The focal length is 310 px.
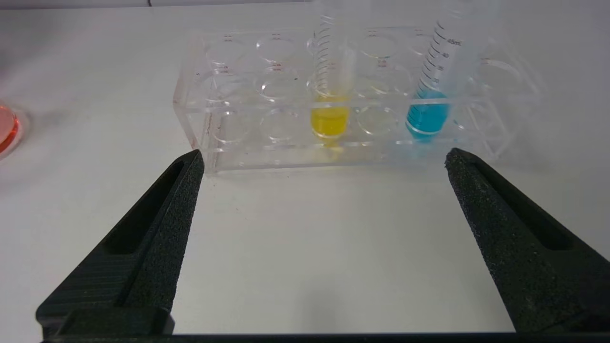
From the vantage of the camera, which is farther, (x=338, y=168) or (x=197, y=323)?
(x=338, y=168)

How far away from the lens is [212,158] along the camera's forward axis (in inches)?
10.08

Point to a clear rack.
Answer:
[238,119]

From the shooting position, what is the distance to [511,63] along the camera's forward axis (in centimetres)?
33.4

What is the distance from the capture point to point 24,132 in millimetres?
273

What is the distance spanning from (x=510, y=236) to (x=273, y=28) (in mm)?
347

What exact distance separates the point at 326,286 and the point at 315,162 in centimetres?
9.8

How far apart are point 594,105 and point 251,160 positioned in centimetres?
33.8

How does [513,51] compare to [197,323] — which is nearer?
[197,323]

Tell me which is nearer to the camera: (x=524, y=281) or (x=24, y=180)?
(x=524, y=281)

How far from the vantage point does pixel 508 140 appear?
0.27m

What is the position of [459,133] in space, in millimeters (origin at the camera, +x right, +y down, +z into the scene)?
(142, -32, 275)

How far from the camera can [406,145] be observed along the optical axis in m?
0.27

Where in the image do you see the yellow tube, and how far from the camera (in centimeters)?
(330, 119), 22.9 centimeters

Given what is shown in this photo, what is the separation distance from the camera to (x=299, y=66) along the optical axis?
32.5 centimetres

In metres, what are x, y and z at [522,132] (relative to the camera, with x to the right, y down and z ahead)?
(0.203, -0.034, 0.281)

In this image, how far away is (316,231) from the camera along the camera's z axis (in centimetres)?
22.6

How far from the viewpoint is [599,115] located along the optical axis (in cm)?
29.4

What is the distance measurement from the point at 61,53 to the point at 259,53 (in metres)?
0.22
